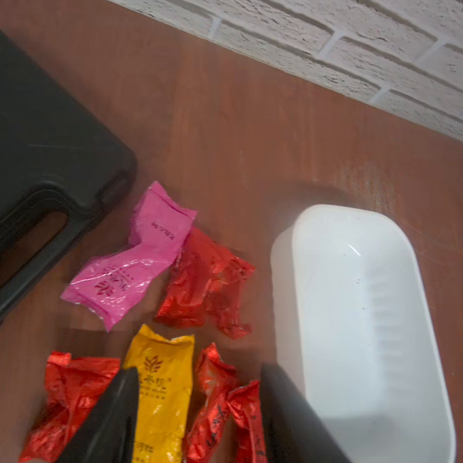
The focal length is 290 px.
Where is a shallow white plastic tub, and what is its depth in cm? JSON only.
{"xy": [353, 325], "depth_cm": 35.3}
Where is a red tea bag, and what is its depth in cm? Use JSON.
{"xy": [215, 373], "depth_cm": 25.8}
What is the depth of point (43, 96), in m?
0.255
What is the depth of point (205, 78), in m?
0.409
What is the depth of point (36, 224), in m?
0.281
